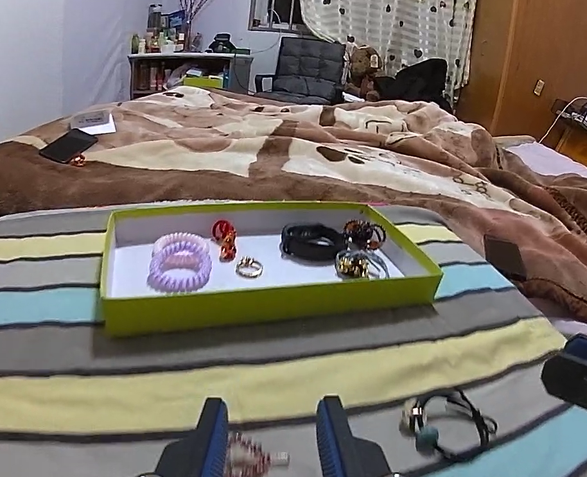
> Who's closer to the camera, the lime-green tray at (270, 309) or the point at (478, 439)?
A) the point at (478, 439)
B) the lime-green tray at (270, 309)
A) the point at (478, 439)
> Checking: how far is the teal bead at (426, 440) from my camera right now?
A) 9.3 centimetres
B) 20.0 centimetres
B) 20.0 centimetres
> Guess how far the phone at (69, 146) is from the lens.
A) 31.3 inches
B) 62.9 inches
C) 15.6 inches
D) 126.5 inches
A) 31.3 inches
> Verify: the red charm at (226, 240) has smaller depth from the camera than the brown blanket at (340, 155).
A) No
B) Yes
B) Yes
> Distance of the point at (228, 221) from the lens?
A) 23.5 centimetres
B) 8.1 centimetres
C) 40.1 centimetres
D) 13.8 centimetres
C) 40.1 centimetres
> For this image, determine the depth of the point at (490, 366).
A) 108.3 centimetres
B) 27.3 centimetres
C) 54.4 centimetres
B) 27.3 centimetres
